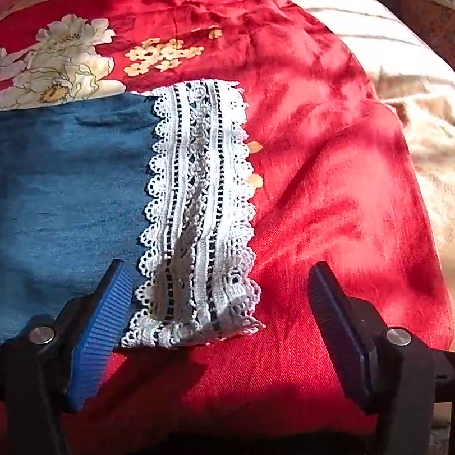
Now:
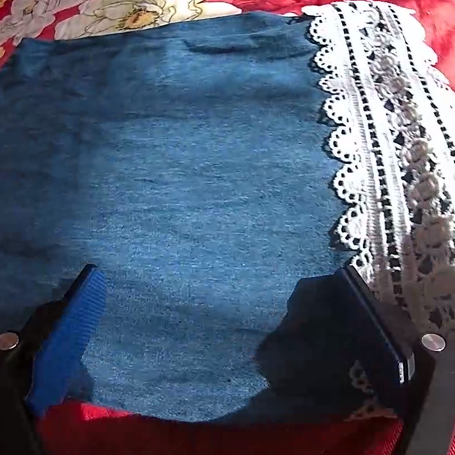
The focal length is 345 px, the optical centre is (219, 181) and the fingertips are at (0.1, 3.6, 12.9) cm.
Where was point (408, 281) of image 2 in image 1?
[173, 263]
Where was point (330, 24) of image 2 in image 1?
[169, 102]
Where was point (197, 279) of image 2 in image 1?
[56, 266]
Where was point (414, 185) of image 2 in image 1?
[189, 208]
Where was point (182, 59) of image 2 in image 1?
[73, 130]
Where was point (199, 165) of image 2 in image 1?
[72, 203]
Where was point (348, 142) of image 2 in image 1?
[160, 185]
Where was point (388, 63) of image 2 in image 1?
[201, 128]
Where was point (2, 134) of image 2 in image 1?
out of view
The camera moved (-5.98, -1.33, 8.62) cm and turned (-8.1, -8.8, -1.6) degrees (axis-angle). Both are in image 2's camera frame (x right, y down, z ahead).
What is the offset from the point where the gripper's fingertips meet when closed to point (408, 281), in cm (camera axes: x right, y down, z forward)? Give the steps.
In image 1: (173, 263)
Lens distortion: too large to triangulate
Estimated depth ≈ 9.7 cm
Right of the camera ≈ 6.1 cm
Down from the camera ≈ 3.3 cm
Offset = (right, down, depth) - fingertips = (6.1, 3.3, 9.7) - (0.1, 3.6, 12.9) = (6.0, -0.3, -3.2) cm
Between the fingers? no
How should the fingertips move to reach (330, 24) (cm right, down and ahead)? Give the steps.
In image 1: (169, 102)
Lens distortion: too large to triangulate
Estimated depth ≈ 17.1 cm
Right of the camera ≈ 6.2 cm
Down from the camera ≈ -8.7 cm
Offset = (right, down, depth) - fingertips = (6.2, -8.7, 17.1) - (0.1, 3.6, 12.9) = (6.1, -12.3, 4.2) cm
Between the fingers? no
